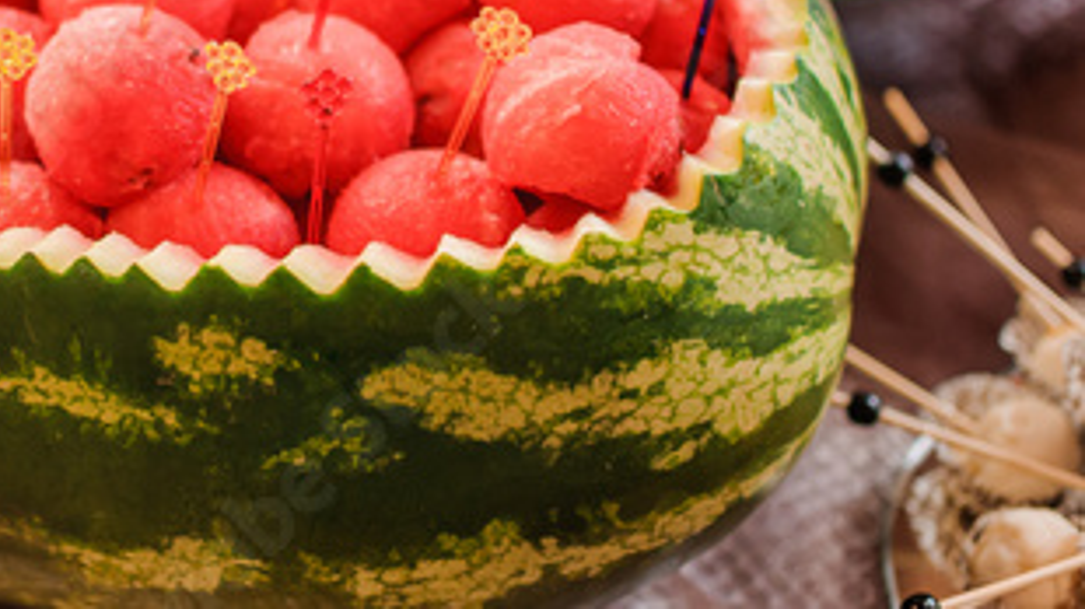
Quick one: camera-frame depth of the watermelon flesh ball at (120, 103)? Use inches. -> about 24.7 inches
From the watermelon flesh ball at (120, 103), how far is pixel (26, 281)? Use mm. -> about 49 millimetres
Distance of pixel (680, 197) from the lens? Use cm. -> about 61.9 centimetres
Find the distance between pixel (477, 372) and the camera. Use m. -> about 0.604 metres
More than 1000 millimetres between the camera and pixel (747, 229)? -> no
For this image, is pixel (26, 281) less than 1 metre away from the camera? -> yes
